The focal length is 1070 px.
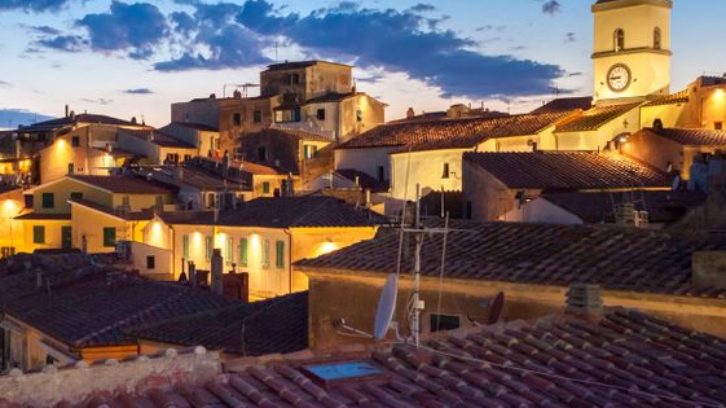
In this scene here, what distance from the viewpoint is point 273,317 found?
818 inches

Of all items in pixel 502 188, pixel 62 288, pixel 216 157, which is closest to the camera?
pixel 62 288

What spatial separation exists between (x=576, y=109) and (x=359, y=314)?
4215 centimetres

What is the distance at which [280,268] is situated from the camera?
37201mm

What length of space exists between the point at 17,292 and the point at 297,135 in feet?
119

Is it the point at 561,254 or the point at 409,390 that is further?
the point at 561,254

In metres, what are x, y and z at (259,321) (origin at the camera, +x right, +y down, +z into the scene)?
(-2.02, 2.29, 20.73)

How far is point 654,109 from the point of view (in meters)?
53.4

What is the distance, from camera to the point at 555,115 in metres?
52.9

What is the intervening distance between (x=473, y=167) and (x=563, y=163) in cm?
400

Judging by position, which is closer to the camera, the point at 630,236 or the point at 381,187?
the point at 630,236

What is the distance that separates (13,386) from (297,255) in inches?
1180

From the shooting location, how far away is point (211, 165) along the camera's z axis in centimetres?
6188

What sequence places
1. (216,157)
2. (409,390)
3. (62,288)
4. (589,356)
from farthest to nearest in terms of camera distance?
(216,157) → (62,288) → (589,356) → (409,390)

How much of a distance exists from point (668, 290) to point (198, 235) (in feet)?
96.1

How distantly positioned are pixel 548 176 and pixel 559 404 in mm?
31455

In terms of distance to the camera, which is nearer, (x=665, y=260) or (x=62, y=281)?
(x=665, y=260)

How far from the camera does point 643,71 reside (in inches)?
2459

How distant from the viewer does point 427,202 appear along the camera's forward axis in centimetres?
4461

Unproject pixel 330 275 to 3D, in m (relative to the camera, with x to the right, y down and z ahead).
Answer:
(-0.51, 1.10, 16.55)

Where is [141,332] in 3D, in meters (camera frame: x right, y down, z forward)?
(-4.47, 2.59, 21.35)

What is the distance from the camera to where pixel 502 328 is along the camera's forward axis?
1045 centimetres

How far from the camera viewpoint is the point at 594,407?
341 inches
